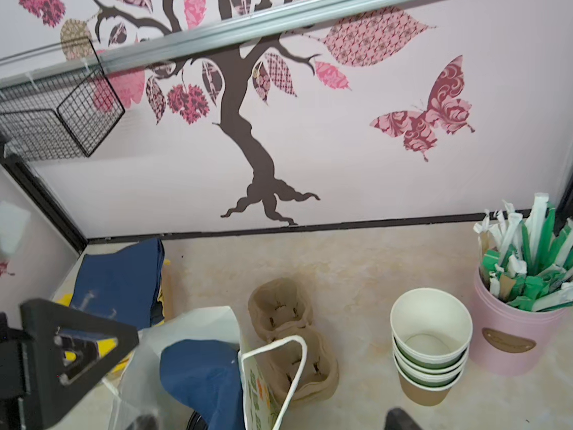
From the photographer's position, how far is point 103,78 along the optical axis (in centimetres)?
65.6

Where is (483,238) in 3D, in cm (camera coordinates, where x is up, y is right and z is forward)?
(-2.9, 24.4, 43.8)

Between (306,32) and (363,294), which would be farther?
(363,294)

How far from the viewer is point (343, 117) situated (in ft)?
2.228

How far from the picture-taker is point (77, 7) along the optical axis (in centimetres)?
58.9

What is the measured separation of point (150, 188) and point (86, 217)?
0.247m

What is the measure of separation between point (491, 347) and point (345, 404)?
219 millimetres

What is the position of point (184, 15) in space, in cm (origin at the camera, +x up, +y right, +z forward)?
(31.2, -17.3, 58.5)

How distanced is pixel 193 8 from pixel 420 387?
24.91 inches

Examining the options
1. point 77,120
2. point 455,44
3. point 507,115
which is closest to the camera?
point 455,44

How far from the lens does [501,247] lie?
448 millimetres

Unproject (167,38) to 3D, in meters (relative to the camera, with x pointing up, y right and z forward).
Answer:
(0.286, -0.208, 0.600)

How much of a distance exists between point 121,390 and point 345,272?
0.471m

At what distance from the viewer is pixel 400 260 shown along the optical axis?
2.248ft

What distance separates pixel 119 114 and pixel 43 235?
46.6 centimetres

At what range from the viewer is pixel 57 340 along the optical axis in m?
0.208

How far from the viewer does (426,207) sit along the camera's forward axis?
77.2cm

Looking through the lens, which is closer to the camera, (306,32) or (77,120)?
(306,32)

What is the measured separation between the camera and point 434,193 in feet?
2.467

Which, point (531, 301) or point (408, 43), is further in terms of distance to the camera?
point (408, 43)

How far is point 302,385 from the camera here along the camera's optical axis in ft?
1.701

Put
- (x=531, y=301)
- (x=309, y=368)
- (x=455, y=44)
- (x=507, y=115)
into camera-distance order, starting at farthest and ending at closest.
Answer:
(x=507, y=115), (x=455, y=44), (x=309, y=368), (x=531, y=301)

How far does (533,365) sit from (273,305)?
406 millimetres
